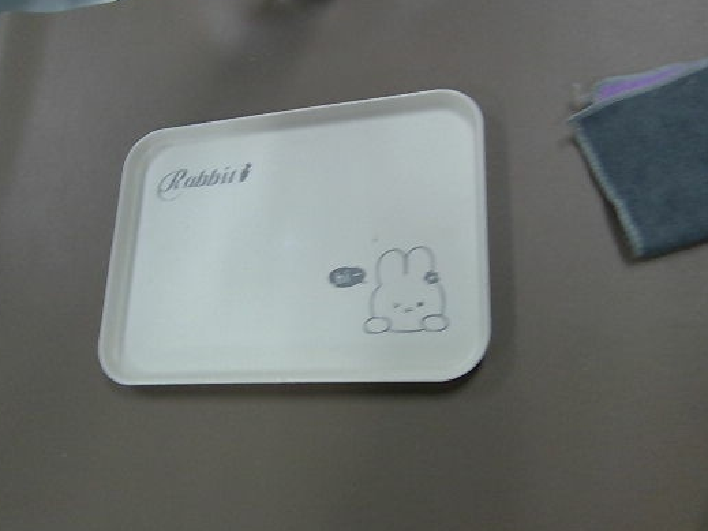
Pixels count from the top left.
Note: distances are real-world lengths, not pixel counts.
how far apart pixel (255, 408) and pixel (625, 165)
A rough figure will do.
Roughly 31 centimetres.
How far is pixel (587, 303) from pixel (306, 434)? A rough figure will do.
approx 21 centimetres
Under 30 centimetres from the camera, pixel (183, 466)? True or false?
false
